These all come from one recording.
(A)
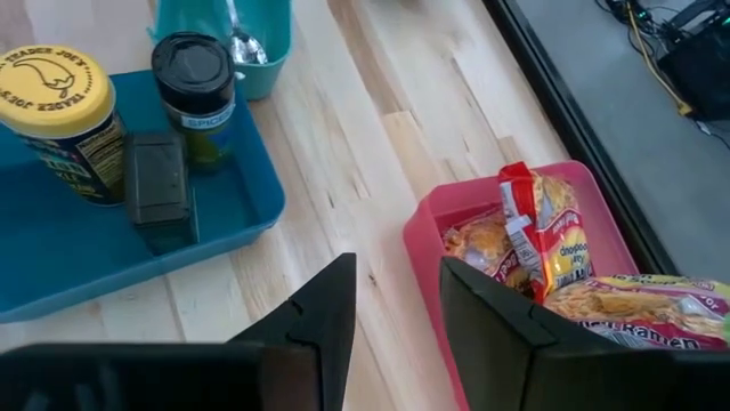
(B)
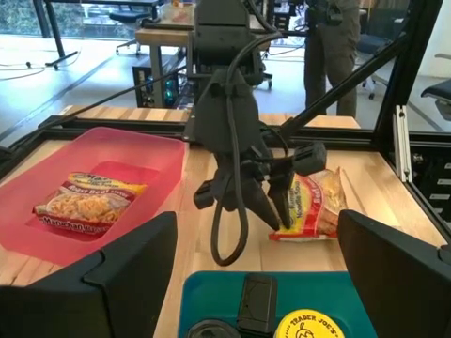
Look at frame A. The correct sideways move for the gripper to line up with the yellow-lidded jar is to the left.
